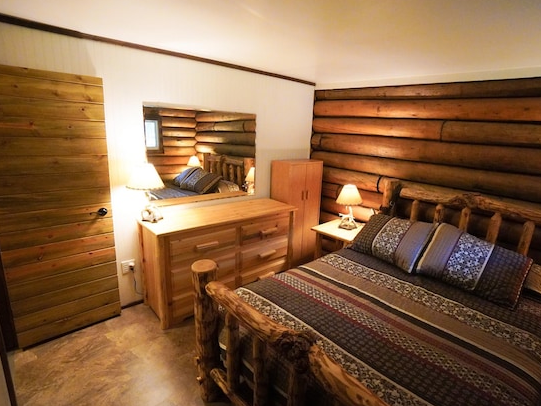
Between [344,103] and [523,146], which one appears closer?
[523,146]

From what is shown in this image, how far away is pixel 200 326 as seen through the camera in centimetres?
169

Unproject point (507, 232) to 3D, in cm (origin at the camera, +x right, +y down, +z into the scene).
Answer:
(198, 25, 236)

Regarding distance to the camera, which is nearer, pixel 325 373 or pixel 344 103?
pixel 325 373

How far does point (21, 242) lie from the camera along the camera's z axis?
6.95ft

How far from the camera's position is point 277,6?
4.99ft

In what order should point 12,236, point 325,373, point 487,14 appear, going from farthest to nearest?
point 12,236 > point 487,14 > point 325,373

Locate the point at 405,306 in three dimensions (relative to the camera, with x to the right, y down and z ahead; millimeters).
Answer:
(817, 625, 1723)

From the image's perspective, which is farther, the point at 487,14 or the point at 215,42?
the point at 215,42

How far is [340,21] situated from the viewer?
1.66m

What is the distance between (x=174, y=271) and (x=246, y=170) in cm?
138

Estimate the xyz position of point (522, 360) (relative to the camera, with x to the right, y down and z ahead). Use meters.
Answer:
(1.19, 0.75, 1.32)

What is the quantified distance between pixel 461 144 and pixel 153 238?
284cm

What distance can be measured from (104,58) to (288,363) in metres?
2.46

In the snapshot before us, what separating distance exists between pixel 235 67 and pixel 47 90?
5.26 ft

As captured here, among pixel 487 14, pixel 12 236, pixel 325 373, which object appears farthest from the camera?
pixel 12 236

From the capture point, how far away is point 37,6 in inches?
68.2

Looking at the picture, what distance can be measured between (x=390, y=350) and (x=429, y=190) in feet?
6.28

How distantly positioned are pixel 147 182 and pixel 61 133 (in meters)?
0.64

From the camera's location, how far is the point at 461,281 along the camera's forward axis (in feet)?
6.33

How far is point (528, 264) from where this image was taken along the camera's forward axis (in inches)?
75.0

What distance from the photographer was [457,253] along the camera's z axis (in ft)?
6.65

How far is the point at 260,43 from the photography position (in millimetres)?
2184
